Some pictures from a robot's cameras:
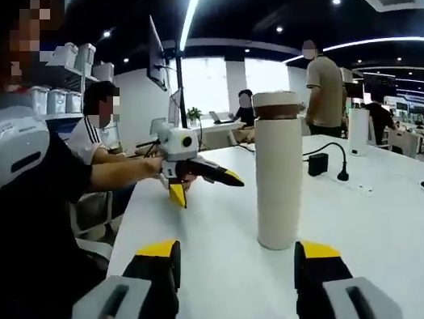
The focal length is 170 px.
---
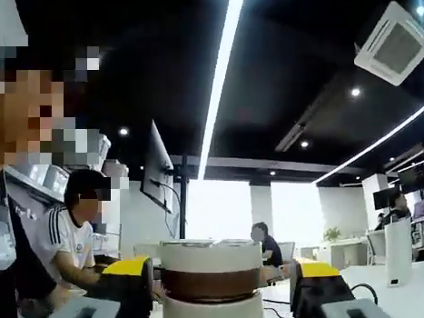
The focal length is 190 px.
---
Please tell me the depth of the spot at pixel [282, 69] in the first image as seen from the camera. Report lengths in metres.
4.71 meters.

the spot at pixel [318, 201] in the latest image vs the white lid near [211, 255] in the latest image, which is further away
The spot at pixel [318, 201] in the latest image lies farther out.

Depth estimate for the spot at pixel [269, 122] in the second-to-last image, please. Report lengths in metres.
About 0.18 meters.

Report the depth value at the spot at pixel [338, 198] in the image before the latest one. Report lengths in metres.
0.31 meters from the camera.

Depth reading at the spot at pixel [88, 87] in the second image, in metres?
Close to 2.36 meters.

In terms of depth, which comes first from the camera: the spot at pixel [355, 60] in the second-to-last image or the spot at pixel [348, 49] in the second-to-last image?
the spot at pixel [348, 49] in the second-to-last image

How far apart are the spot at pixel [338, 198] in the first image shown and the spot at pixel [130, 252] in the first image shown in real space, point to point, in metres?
Best guess: 0.46 meters.

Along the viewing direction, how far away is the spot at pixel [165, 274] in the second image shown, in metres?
I'd say 0.09 meters.

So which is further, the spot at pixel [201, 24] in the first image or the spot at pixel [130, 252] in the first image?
Farther: the spot at pixel [201, 24] in the first image

